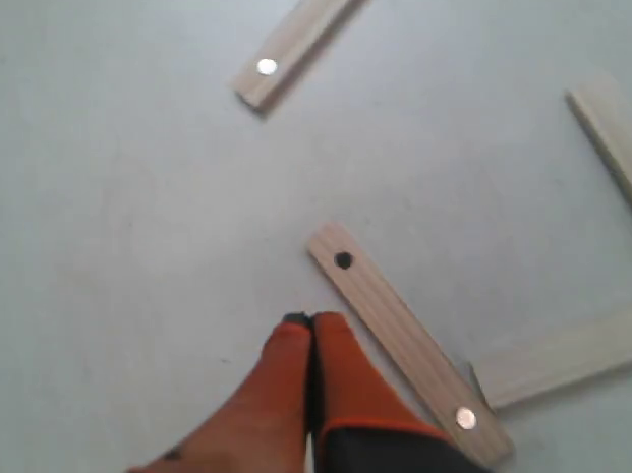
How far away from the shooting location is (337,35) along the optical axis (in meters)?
0.230

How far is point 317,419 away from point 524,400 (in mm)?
130

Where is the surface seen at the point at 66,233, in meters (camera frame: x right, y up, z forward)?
(-0.121, 0.002, 0.246)

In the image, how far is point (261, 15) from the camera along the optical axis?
239 millimetres

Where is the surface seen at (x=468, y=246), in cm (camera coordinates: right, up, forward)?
(6.3, -0.4, 20.9)

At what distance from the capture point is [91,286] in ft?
0.790

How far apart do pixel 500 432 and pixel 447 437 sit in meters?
0.020

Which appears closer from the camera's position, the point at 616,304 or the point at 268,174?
the point at 616,304

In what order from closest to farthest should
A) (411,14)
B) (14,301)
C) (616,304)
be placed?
(616,304) < (411,14) < (14,301)

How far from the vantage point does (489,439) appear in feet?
0.648

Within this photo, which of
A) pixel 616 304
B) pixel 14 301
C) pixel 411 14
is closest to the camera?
pixel 616 304

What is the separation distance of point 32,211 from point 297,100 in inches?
5.64

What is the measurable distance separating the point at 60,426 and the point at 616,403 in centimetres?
23.7

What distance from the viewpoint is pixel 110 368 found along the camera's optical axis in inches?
9.23

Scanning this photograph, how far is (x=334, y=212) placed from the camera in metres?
0.222

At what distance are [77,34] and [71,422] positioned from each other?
0.626 feet

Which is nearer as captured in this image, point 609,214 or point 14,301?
point 609,214

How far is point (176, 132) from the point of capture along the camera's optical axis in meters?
0.241

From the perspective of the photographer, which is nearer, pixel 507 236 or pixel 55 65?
pixel 507 236

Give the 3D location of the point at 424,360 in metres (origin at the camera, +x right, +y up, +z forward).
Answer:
(0.044, -0.050, 0.204)

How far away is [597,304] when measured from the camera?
197mm

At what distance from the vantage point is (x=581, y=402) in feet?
0.649

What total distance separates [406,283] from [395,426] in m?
0.143
